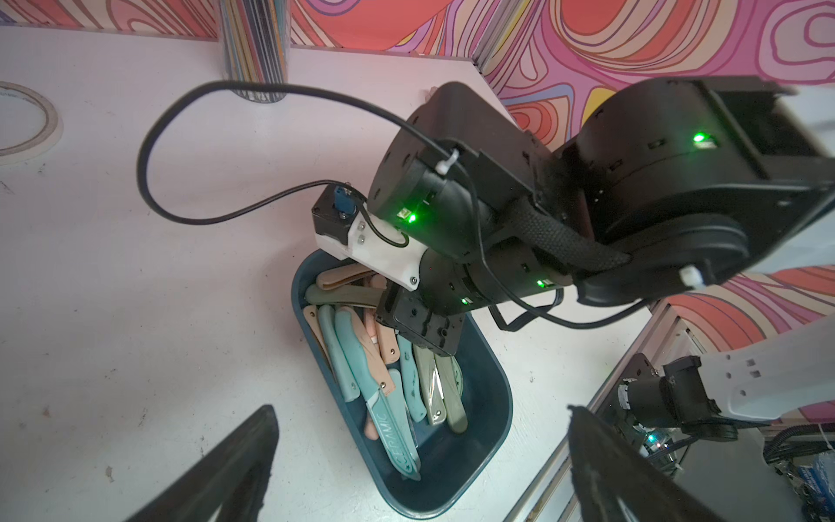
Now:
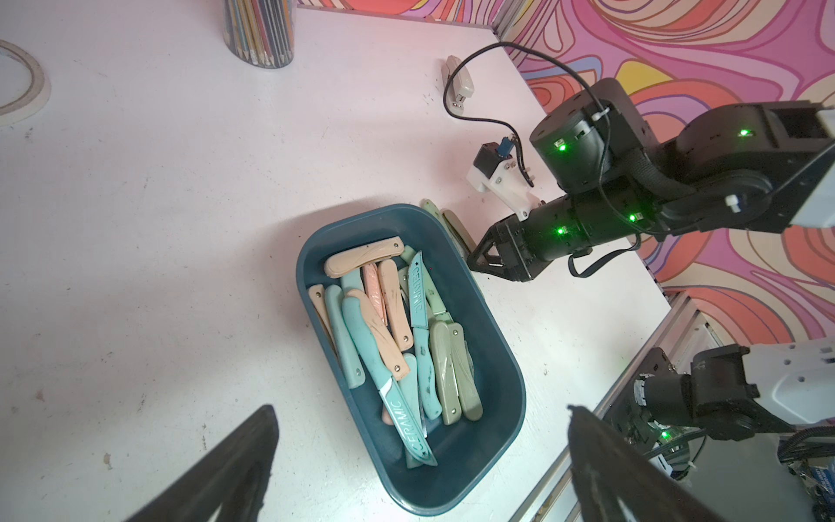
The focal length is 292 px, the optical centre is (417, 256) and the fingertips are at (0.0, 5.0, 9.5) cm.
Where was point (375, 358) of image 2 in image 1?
[363, 371]
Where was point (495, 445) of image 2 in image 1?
[482, 453]
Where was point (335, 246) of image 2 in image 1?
[328, 266]
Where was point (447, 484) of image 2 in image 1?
[438, 490]
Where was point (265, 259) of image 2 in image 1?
[261, 278]
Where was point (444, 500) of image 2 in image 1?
[435, 506]
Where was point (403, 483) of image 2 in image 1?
[396, 489]
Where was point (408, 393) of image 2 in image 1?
[394, 405]
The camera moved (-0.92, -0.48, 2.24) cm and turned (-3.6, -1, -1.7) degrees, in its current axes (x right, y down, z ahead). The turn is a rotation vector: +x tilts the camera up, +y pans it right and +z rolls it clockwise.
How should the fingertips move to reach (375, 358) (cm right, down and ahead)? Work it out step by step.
Same point in image 1: (363, 371)
Lens distortion: small, but non-square pixels can throw off triangulation
Depth by eye ≈ 28.1 cm
Right of the camera ≈ -4.0 cm
Down from the camera ≈ 9.2 cm
Offset = (right, down, depth) − fingertips = (-4.0, 9.2, 28.1) − (0.0, 5.0, 9.5) = (-4.0, 4.2, 18.6) cm
If I closed now, would that point be between the fingertips? no
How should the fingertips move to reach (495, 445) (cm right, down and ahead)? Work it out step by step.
Same point in image 1: (482, 453)
Lens distortion: small
Corrected for the turn = (482, 453) rotated by (3.6, 1, 1.7) degrees = (479, 430)
Parallax in x = 479 − 495 = -16 px
Pixels from centre = 479 − 417 = 62 px
Depth = (focal length × move right − pixels from centre × move ahead) ÷ parallax = (292 × (-0.92) − 62 × 2.24) ÷ (-16) = (-268.64 − 138.88) ÷ (-16) = -407.52 ÷ (-16) = 25.5 cm
Right of the camera ≈ 6.8 cm
Down from the camera ≈ 15.5 cm
Offset = (right, down, depth) − fingertips = (6.8, 15.5, 25.5) − (0.0, 5.0, 9.5) = (6.8, 10.5, 16.0) cm
If I closed now, would that point be between the fingertips? no
